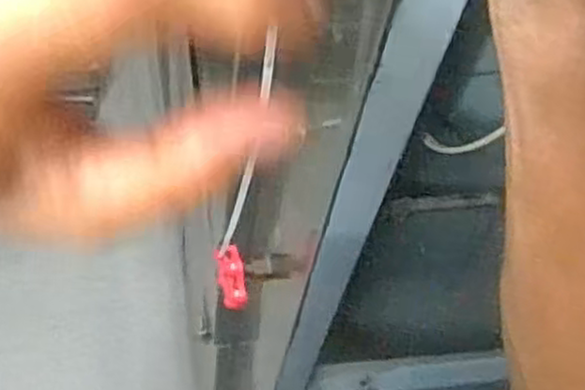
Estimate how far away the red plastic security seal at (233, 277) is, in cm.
52.2
